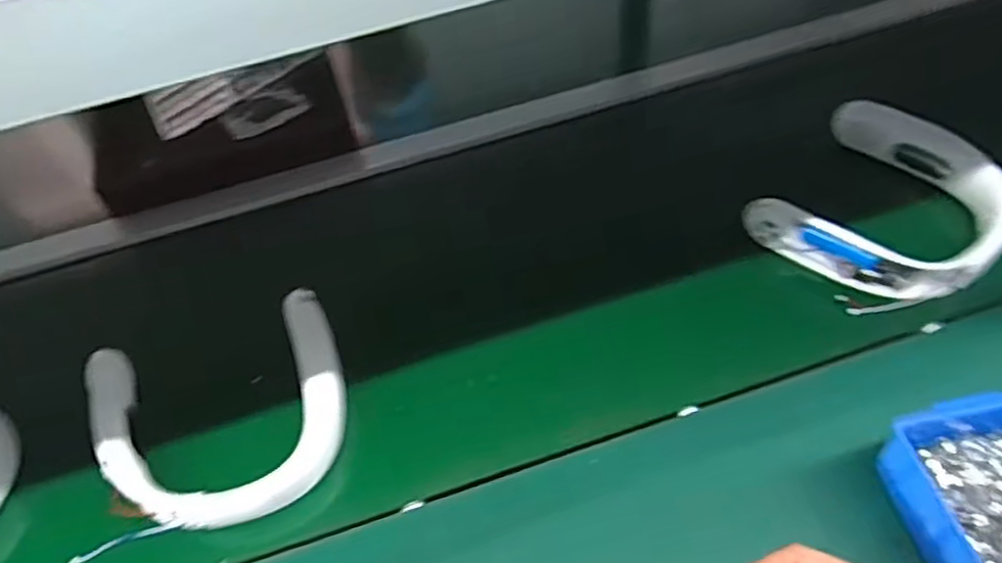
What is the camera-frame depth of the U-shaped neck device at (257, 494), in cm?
61.0
